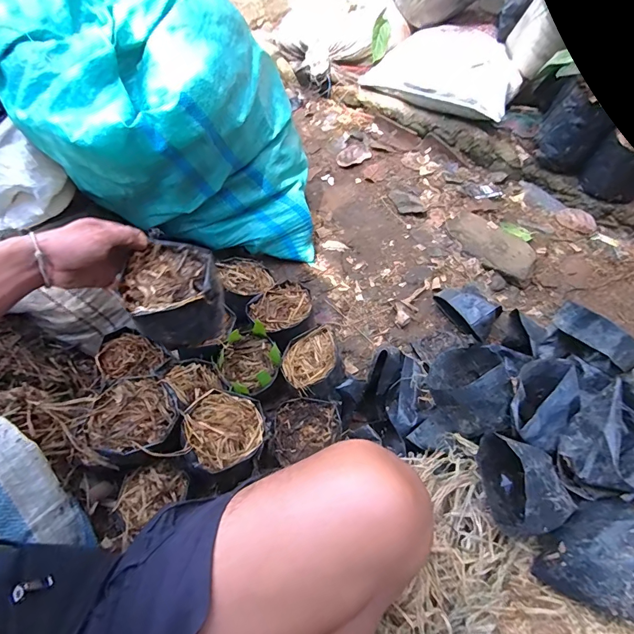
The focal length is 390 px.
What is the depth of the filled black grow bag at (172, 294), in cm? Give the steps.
Endpoints: (172, 241), (172, 349)
Real span ≈ 13.9 cm
Apparent span = 349 − 241 = 108 px
Distance = focal length × real span ÷ apparent span = 390 × 13.9 ÷ 108 = 50.2 cm
